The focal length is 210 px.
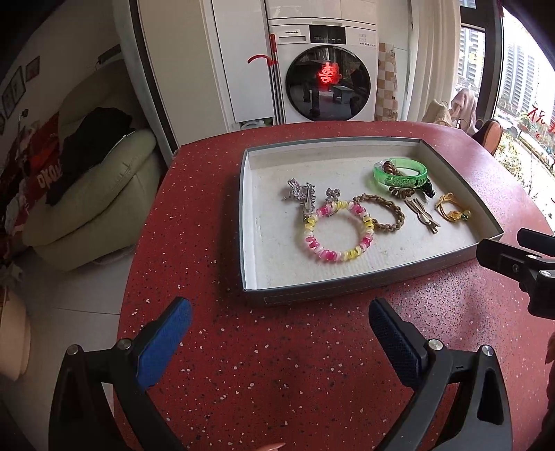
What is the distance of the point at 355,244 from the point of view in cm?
20.0

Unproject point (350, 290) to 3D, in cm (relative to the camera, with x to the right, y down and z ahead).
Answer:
(5.7, 4.3, 16.3)

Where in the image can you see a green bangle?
[399, 173]

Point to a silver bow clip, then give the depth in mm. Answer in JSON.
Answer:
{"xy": [302, 194], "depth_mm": 244}

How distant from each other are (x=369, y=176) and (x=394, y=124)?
261 millimetres

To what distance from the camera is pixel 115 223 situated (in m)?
0.718

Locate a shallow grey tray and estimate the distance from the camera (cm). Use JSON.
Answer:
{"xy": [312, 293], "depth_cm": 15.7}

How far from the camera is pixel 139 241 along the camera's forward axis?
241 millimetres

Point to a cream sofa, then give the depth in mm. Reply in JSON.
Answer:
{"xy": [97, 194], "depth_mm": 589}

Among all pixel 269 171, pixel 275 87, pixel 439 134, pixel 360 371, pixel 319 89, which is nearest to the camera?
pixel 360 371

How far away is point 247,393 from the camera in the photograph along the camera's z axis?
0.427 ft

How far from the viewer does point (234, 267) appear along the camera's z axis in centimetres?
20.4

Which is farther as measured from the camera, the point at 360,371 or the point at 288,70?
the point at 288,70

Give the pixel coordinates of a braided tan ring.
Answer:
[382,215]

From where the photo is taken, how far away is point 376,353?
5.42 inches

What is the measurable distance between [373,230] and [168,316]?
0.187 meters

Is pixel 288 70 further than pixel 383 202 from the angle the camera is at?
Yes

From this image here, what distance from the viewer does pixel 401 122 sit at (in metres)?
0.400

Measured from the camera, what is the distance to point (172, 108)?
2.388 feet

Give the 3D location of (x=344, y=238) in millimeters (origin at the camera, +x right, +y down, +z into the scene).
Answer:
(64, 2, 206)

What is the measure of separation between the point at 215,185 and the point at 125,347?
0.866 ft

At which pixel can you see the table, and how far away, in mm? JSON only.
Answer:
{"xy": [278, 364], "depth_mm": 143}

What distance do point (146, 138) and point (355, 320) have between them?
103.6 cm
